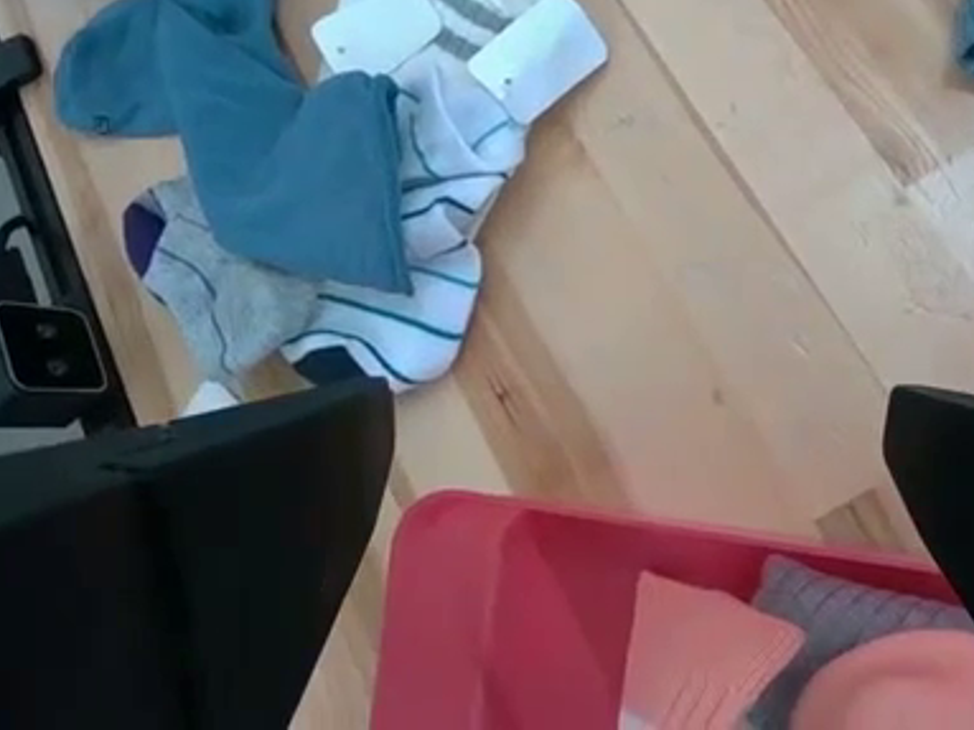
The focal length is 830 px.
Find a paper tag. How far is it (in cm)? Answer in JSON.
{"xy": [545, 54], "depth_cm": 31.5}
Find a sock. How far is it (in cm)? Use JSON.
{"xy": [708, 652], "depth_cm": 23.0}
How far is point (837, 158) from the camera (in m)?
0.296
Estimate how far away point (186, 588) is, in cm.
6.8
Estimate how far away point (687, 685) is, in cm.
22.5
